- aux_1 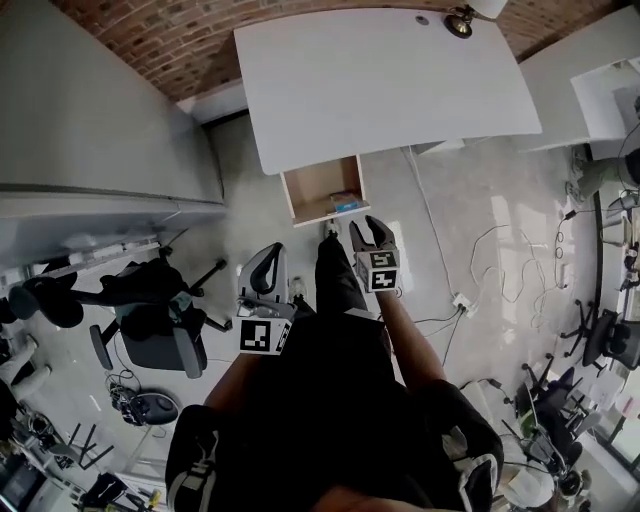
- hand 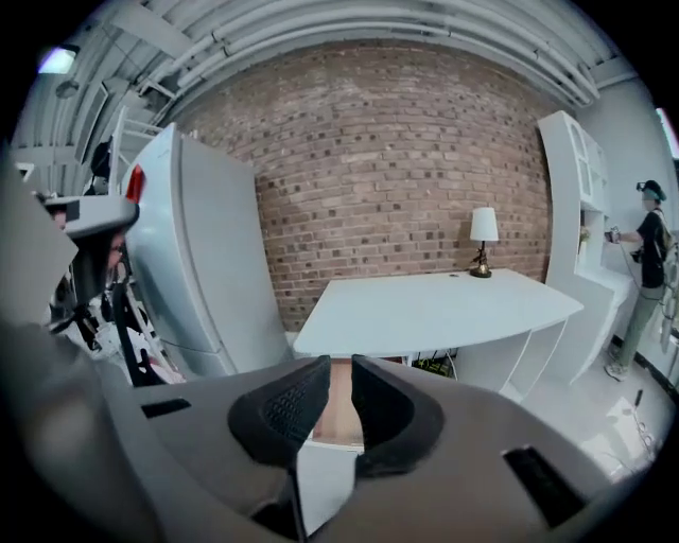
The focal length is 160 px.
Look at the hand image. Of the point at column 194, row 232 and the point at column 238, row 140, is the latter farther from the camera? Yes
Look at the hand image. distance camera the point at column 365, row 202 ~0.837 m
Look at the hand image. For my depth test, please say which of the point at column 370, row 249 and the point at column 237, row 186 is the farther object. The point at column 370, row 249
